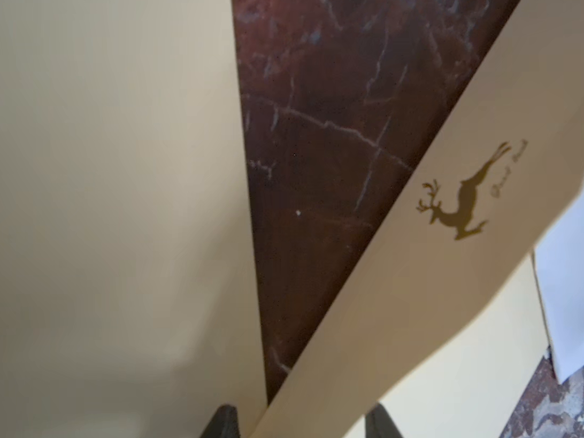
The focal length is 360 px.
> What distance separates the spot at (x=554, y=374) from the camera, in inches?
approx. 6.4 inches
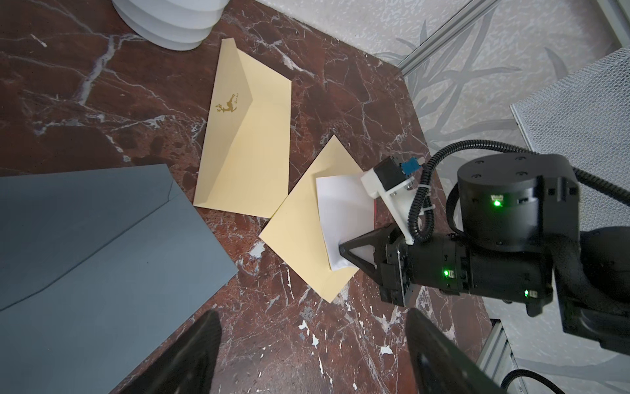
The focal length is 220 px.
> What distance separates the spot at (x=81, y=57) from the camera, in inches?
approx. 8.0 inches
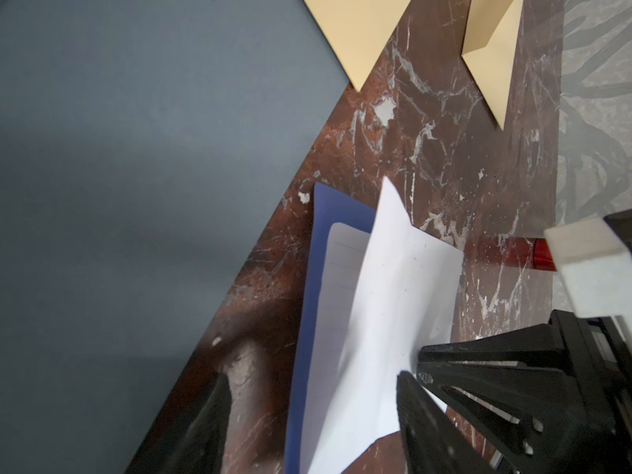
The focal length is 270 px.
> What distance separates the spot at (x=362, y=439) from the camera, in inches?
approx. 6.1 inches
